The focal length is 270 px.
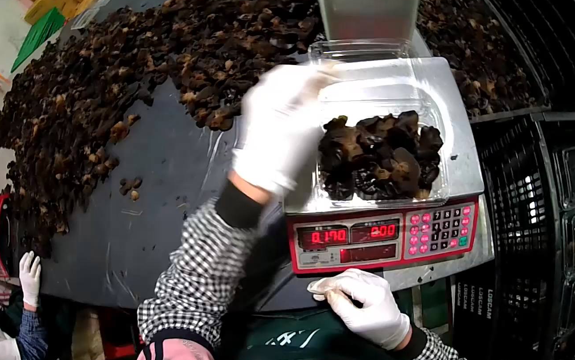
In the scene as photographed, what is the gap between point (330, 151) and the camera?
0.312 m

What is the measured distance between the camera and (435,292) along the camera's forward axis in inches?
39.38

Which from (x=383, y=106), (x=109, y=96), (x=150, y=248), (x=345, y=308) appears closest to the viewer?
(x=345, y=308)

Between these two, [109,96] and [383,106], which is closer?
[383,106]

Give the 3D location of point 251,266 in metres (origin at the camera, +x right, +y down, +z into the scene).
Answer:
(-0.059, 0.149, 0.449)

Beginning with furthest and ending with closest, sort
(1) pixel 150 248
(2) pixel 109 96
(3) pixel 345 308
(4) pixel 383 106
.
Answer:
1. (2) pixel 109 96
2. (1) pixel 150 248
3. (4) pixel 383 106
4. (3) pixel 345 308

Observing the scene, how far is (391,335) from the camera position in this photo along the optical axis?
0.278 meters

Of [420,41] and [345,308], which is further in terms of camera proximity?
[420,41]

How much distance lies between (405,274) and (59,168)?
812mm

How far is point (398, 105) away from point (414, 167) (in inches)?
4.06

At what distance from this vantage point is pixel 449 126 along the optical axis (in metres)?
0.340

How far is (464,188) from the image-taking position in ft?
1.046

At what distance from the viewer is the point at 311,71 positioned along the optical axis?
0.250m

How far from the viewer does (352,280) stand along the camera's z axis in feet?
1.011

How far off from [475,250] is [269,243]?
0.379m

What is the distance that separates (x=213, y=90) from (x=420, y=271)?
20.35 inches

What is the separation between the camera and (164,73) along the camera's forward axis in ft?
1.911

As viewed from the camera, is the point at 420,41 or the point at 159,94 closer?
the point at 420,41

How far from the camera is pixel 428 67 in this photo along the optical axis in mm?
363

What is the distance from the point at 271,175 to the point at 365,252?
215 millimetres

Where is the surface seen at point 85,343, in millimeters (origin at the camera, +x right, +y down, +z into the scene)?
(-742, 647, 677)

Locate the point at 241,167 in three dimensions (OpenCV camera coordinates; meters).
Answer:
(-0.046, -0.012, 0.266)

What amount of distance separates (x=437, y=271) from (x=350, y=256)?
16.9 centimetres
